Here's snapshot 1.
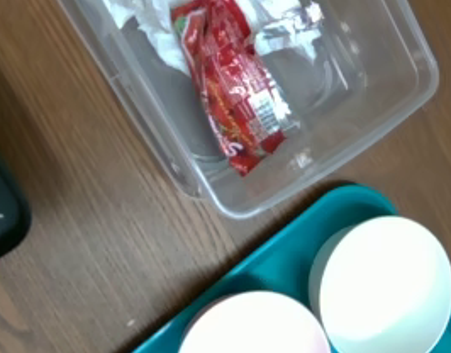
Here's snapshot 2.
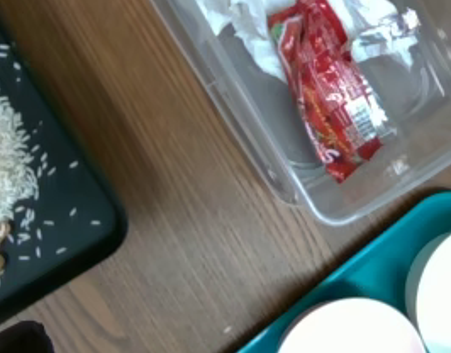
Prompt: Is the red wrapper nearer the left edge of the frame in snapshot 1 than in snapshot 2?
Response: Yes

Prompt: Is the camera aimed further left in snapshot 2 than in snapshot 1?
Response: Yes

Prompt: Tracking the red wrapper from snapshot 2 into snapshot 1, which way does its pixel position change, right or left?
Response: Left

